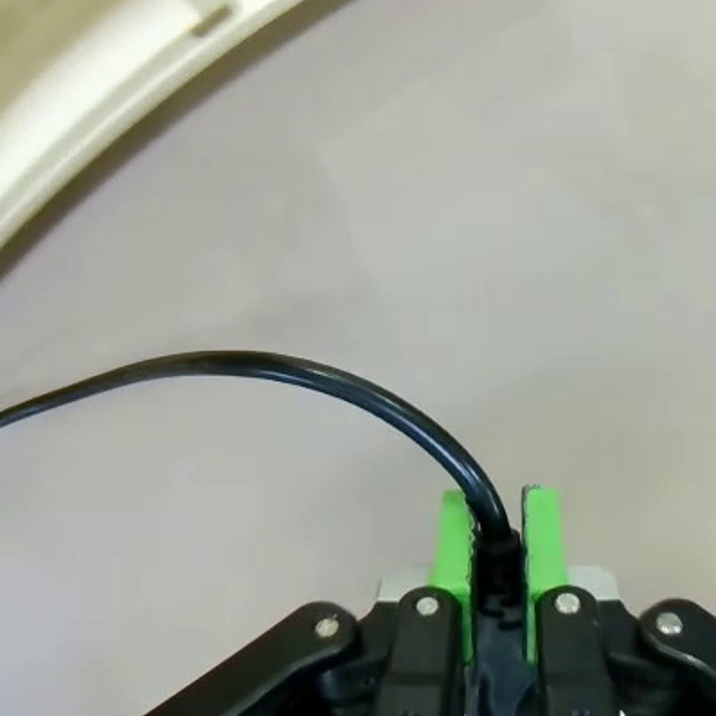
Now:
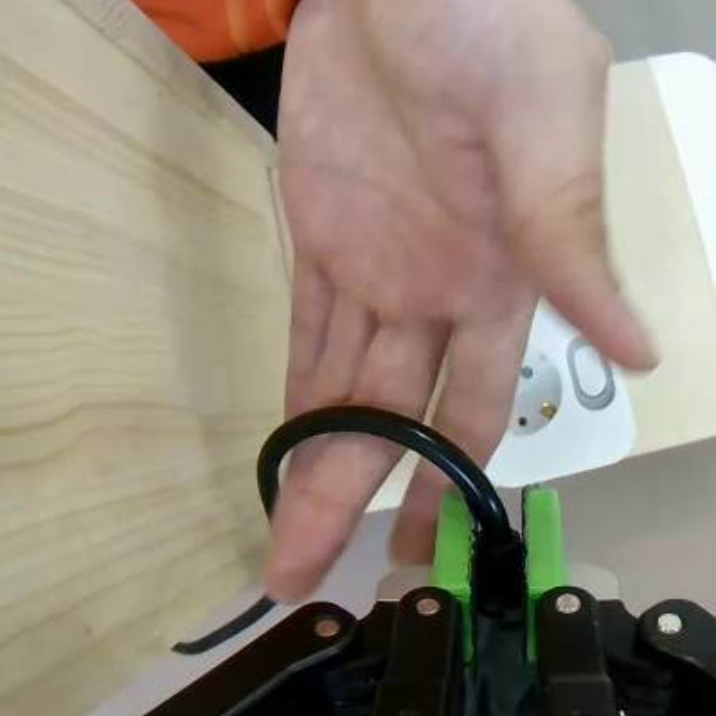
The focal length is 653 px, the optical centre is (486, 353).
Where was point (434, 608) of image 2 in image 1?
on the gripper
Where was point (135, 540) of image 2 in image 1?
out of view
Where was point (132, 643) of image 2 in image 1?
out of view
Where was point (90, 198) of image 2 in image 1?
out of view
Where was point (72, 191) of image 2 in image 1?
out of view
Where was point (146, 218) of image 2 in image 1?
out of view
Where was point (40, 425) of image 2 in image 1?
out of view
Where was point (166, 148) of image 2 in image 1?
out of view
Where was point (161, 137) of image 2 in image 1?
out of view
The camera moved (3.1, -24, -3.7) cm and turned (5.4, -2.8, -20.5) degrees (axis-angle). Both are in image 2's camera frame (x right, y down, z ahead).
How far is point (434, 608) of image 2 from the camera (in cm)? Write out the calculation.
Same point in image 1: it moves with the camera, so can't triangulate
Depth ≈ 10.0 cm
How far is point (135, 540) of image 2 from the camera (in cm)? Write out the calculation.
Same point in image 1: out of view, so can't triangulate
Depth ≈ 14.3 cm
